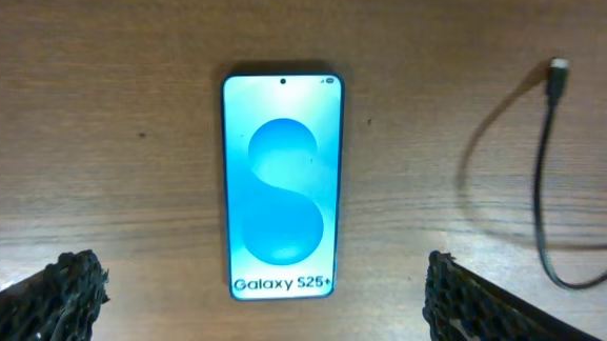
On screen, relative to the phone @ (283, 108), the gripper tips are lower.
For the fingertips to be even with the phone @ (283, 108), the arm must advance 130 mm.
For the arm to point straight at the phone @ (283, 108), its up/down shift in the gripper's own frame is 4 mm up.
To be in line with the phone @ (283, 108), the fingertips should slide 8 mm right.
